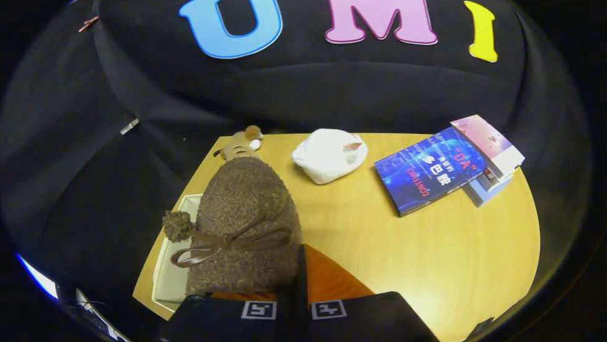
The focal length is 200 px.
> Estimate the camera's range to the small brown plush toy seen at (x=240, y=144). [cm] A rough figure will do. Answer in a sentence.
Seen from the camera, the small brown plush toy seen at (x=240, y=144) lies at a depth of 61 cm.
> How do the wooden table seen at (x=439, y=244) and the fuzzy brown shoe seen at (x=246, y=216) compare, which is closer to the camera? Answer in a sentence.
The nearer to the camera, of the wooden table seen at (x=439, y=244) and the fuzzy brown shoe seen at (x=246, y=216), is the fuzzy brown shoe.
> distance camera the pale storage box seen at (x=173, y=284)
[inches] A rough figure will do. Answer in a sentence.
Relative to the camera, the pale storage box seen at (x=173, y=284) sits at a depth of 11 in.
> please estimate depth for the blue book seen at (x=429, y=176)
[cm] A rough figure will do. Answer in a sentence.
Seen from the camera, the blue book seen at (x=429, y=176) lies at a depth of 41 cm.
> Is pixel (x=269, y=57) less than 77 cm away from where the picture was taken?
yes
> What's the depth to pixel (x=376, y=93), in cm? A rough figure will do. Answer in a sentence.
Measured from the camera, pixel (x=376, y=93) is 60 cm away.
